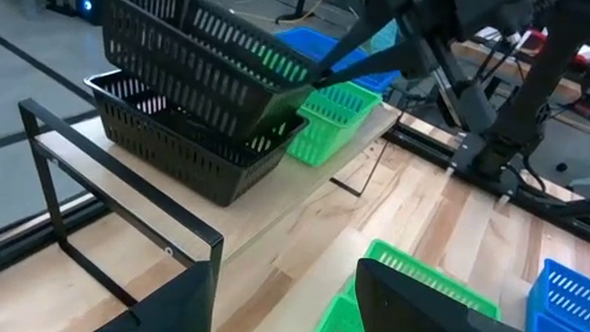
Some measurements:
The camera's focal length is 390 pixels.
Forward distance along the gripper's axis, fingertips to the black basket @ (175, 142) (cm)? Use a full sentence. The forward offset of the black basket @ (175, 142) from the gripper's fingertips along the tool axis is 19.5 cm.
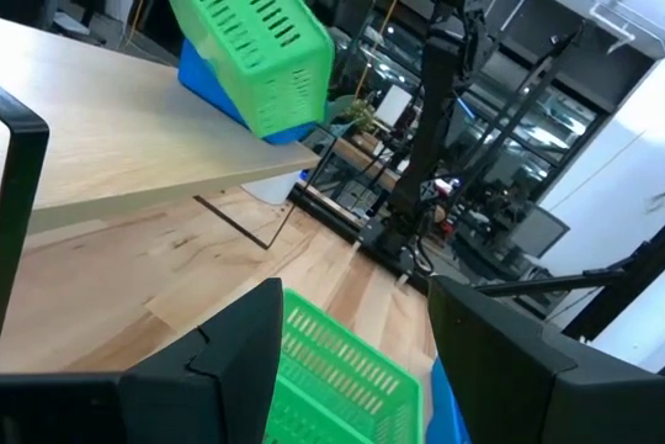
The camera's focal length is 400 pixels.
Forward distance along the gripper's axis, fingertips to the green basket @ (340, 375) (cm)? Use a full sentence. The forward offset of the green basket @ (340, 375) from the gripper's fingertips along the tool axis is 21.5 cm.
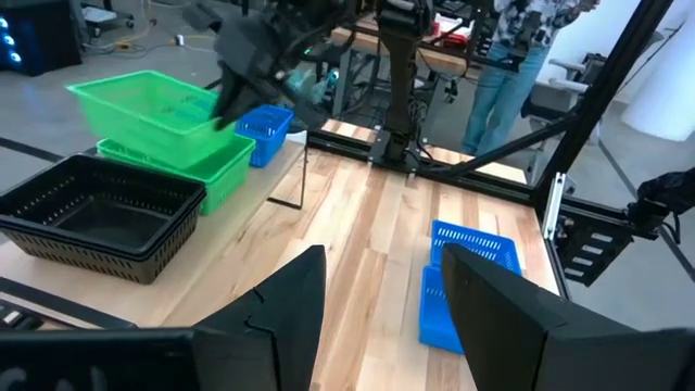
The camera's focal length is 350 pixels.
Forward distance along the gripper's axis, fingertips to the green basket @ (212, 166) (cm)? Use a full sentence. The forward offset of the green basket @ (212, 166) from the gripper's fingertips along the tool axis is 32.8 cm.
